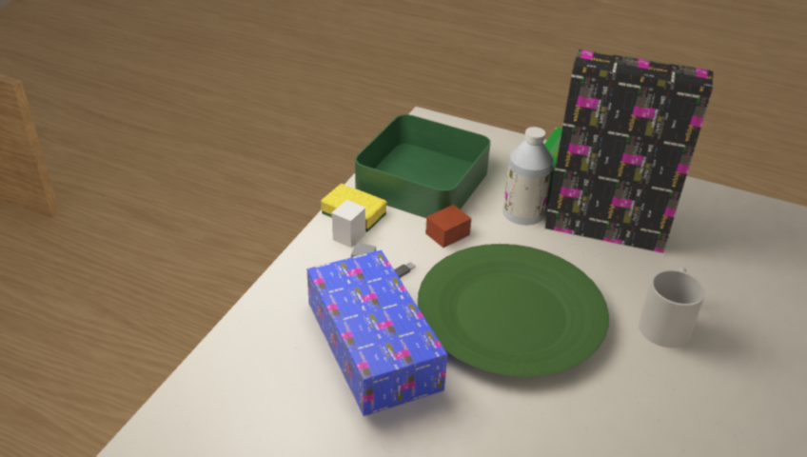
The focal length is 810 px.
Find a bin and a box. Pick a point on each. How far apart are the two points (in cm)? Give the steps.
Bin: at (423, 163), depth: about 144.6 cm
Box: at (626, 148), depth: about 118.4 cm
Gap in the image plane: about 29.0 cm
Depth gap = 144.6 - 118.4 = 26.2 cm
Total distance = sqrt(gap in the image plane^2 + depth gap^2) = sqrt(29.0^2 + 26.2^2) = 39.1 cm
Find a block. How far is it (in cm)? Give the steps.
Position in the image: (348, 224)
Edges: (348, 201), (348, 246)
Size in pixels = 246 - 201 = 45 px
Actual size: about 6.9 cm
Depth = focal length * actual size / size in pixels = 810 * 6.9 / 45 = 124.2 cm
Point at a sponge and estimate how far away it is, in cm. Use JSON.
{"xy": [356, 197], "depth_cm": 131.7}
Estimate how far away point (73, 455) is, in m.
1.82
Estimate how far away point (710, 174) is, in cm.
278.5
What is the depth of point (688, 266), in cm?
125.1
